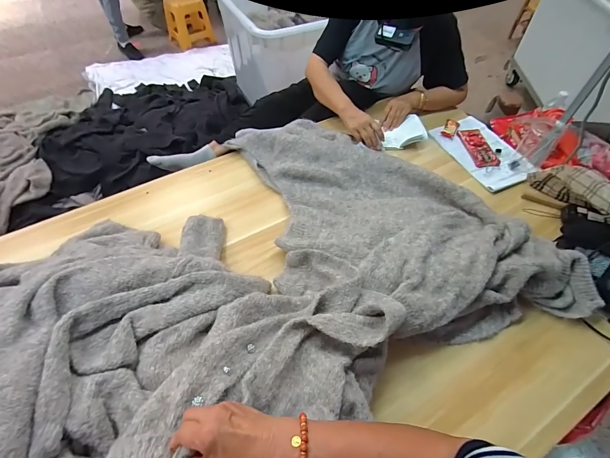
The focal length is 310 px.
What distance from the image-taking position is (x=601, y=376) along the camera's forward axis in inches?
24.47

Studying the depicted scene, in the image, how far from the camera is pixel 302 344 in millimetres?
545

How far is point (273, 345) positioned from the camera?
0.509 m

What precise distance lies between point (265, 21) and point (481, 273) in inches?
62.00

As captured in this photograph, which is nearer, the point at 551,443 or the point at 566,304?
the point at 551,443

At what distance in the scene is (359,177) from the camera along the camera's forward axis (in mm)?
878

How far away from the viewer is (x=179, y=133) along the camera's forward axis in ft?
6.125

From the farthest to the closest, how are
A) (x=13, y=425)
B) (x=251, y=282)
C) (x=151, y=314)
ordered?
(x=251, y=282), (x=151, y=314), (x=13, y=425)

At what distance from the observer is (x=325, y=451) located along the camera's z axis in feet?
1.094

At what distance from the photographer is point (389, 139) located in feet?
3.269

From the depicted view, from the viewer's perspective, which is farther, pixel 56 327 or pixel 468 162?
pixel 468 162

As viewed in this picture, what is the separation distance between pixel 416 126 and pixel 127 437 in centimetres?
101.2

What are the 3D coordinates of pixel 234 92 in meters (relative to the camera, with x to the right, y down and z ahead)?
(-0.453, -0.873, 1.982)

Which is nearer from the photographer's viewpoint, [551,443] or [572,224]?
[551,443]

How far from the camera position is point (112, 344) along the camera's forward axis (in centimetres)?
47.6

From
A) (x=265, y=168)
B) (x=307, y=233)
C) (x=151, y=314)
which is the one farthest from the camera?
(x=265, y=168)

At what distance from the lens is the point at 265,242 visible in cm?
78.0

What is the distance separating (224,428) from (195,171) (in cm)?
74.2

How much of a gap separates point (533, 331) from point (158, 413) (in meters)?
0.740

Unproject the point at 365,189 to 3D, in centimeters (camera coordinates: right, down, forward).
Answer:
(17.1, -11.2, 88.1)

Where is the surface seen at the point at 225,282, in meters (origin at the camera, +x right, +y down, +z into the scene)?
(-0.153, 0.103, 0.595)

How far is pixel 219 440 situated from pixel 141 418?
0.452 ft

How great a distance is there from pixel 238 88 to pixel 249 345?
1.881 metres
